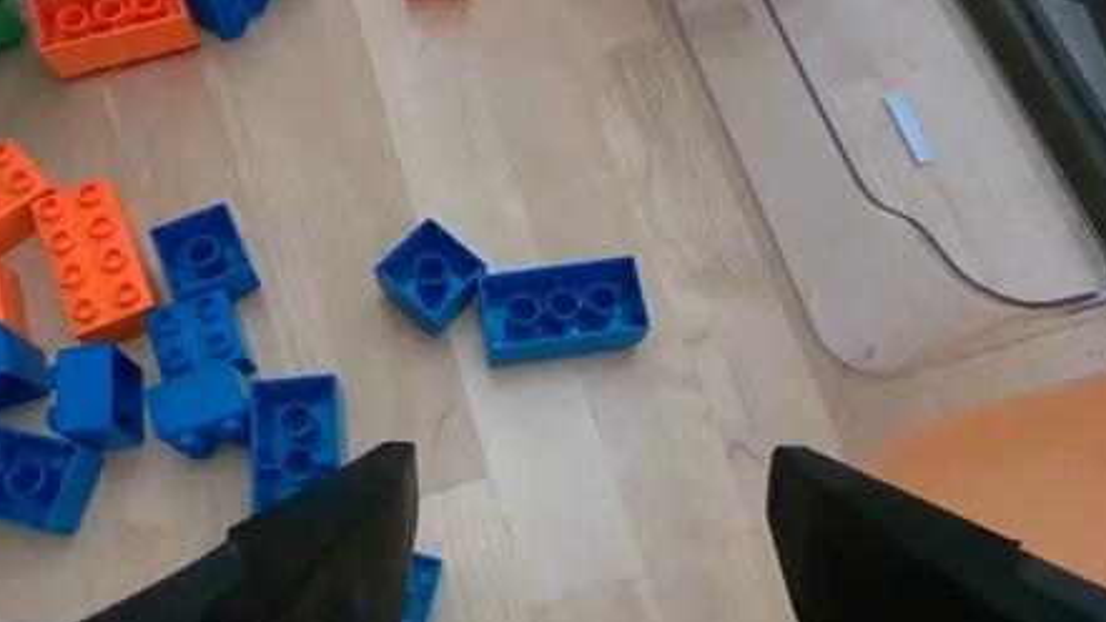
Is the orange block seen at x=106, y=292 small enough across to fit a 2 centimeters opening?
No
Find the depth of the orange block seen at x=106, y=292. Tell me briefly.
About 31.4 centimeters from the camera.
